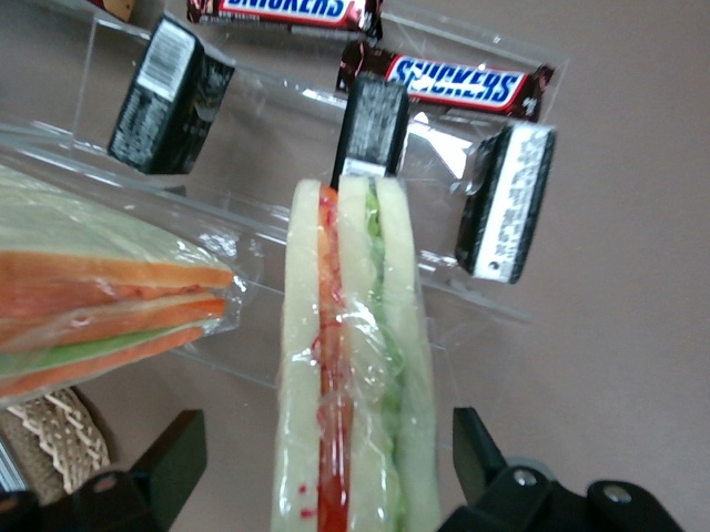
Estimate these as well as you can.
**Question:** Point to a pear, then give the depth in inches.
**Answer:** I don't see a pear.

**Question:** Tool frame: the sandwich located at column 355, row 378's up/down offset from the tool axis in inches? Tell me briefly.
**Answer:** 0.8 in up relative to the gripper axis.

